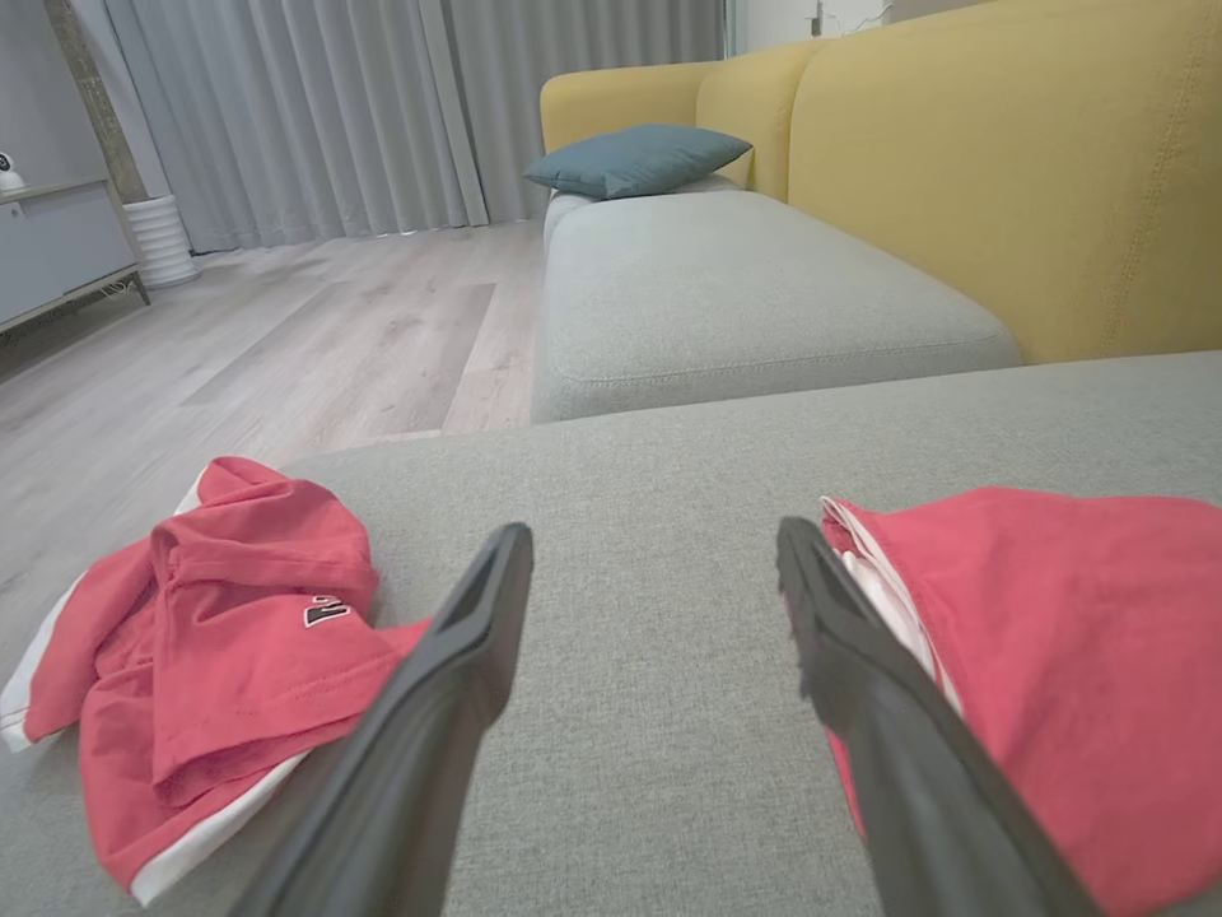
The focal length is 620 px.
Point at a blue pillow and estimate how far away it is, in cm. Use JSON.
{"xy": [643, 161], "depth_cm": 162.1}
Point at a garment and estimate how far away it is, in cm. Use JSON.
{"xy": [213, 657], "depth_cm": 24.5}
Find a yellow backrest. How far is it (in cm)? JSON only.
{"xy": [1118, 157], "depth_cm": 59.4}
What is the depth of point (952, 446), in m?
0.398
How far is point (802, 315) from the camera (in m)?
0.720
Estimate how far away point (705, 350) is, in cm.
68.2
